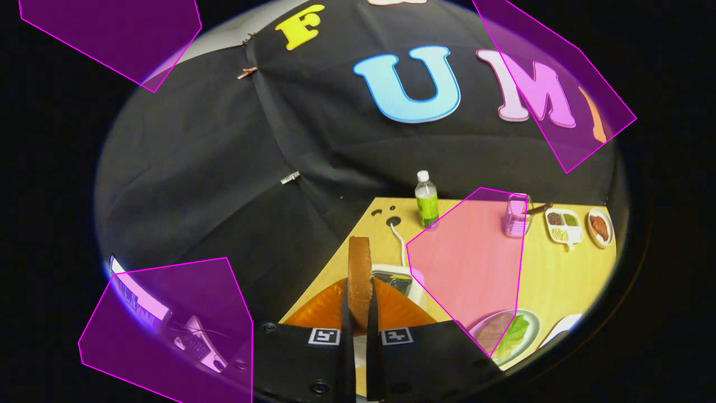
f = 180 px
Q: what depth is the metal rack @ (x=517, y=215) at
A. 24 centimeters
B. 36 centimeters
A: B
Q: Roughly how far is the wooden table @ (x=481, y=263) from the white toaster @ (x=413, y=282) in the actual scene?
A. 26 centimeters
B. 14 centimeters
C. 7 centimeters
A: A
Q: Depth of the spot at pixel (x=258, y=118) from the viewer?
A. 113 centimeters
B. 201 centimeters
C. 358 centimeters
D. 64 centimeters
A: D
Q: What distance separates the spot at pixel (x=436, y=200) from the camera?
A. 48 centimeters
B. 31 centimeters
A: A
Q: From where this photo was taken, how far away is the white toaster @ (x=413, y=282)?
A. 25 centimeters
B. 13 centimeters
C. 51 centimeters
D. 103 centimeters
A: A
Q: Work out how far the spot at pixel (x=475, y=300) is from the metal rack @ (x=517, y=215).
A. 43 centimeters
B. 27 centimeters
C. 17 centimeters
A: B
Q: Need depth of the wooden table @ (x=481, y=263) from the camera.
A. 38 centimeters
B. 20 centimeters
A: A
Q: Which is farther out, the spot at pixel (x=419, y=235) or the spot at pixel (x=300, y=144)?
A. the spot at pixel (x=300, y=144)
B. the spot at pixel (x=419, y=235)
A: A
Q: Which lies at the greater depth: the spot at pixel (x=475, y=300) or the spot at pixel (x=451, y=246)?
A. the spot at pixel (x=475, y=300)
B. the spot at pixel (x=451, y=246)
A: B
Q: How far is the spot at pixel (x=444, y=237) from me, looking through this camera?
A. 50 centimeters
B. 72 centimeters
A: A
